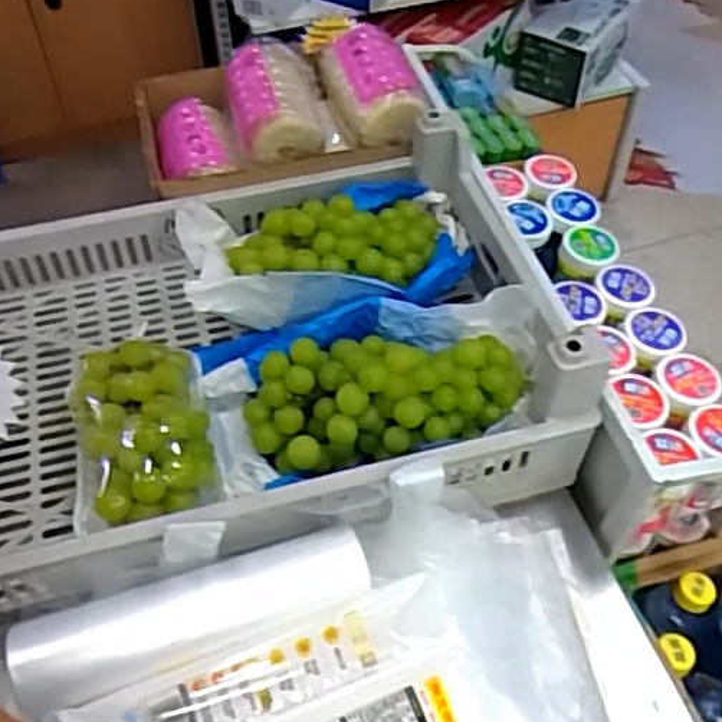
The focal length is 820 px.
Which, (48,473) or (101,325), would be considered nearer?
(48,473)

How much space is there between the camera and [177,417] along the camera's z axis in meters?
0.655

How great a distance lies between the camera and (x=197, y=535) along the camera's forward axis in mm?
586

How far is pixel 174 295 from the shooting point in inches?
33.64

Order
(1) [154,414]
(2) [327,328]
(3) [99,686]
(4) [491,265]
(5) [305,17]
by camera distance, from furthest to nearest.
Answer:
1. (5) [305,17]
2. (4) [491,265]
3. (2) [327,328]
4. (1) [154,414]
5. (3) [99,686]

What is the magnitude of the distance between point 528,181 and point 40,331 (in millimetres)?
531

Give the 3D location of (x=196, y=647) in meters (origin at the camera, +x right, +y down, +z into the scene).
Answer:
(-0.119, 0.207, 0.595)

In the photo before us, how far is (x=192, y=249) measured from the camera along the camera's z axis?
2.613 ft

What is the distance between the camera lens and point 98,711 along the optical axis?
57.1cm

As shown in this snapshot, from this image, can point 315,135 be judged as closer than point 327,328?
No

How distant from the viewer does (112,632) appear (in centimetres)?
59.7

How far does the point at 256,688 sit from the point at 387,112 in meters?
0.577

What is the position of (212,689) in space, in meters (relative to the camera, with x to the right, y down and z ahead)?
(-0.104, 0.230, 0.579)

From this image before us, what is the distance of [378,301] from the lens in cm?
74.0

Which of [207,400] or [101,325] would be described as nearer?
[207,400]

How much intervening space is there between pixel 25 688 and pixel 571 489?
46.8 cm

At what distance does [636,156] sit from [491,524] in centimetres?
196.6

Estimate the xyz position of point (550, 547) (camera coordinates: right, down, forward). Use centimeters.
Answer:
(15.6, 15.4, 68.6)

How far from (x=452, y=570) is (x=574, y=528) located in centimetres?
12.3

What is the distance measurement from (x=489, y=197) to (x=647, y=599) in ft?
1.414

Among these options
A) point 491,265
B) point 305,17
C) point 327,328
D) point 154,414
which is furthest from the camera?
point 305,17

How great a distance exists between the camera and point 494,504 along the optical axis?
2.385ft

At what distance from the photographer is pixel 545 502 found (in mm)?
726
